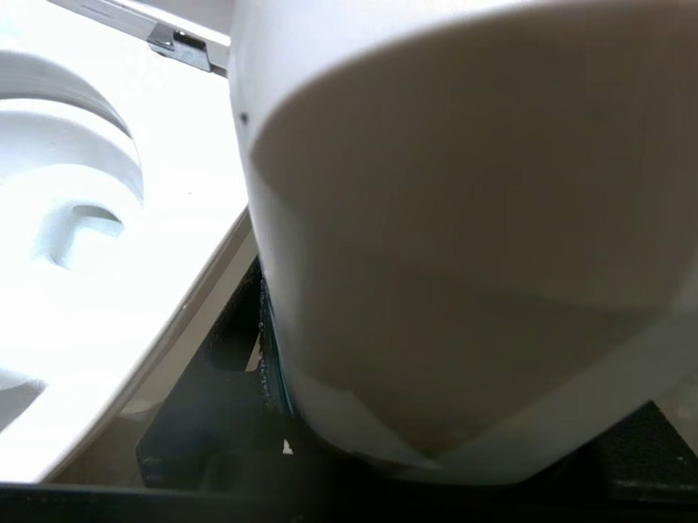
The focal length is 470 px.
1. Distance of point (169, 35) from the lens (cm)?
37.1 centimetres.
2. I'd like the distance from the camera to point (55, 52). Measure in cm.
38.2 centimetres.
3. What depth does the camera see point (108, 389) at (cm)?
32.0 centimetres.
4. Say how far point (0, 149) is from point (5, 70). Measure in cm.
9.4 centimetres.
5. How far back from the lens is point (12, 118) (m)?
0.448 metres.
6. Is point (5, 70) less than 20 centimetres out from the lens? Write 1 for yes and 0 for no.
0
